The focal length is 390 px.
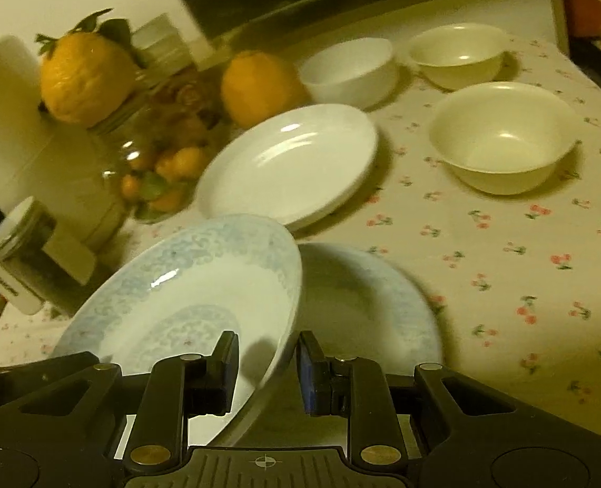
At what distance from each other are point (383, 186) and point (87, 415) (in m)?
0.269

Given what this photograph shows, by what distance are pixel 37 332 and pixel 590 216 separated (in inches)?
20.43

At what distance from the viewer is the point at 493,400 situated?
0.073 meters

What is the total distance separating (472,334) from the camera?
0.628 ft

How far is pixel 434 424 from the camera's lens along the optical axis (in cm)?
7.1

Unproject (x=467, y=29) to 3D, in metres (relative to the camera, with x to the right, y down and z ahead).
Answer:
(0.186, -0.230, 0.353)

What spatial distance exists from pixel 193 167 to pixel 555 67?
1.291 ft

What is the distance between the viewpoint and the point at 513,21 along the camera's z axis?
15.22 inches

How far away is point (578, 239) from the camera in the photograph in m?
0.195

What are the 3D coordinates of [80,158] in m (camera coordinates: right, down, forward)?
(-0.244, -0.097, 0.383)

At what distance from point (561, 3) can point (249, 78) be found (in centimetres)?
42.2

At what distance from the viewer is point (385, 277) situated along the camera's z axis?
8.51 inches

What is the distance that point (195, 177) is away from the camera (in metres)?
0.390

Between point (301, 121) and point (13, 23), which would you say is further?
point (13, 23)

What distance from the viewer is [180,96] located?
42.6 cm

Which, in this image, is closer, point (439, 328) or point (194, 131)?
point (439, 328)

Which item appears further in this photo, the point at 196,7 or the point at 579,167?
the point at 196,7
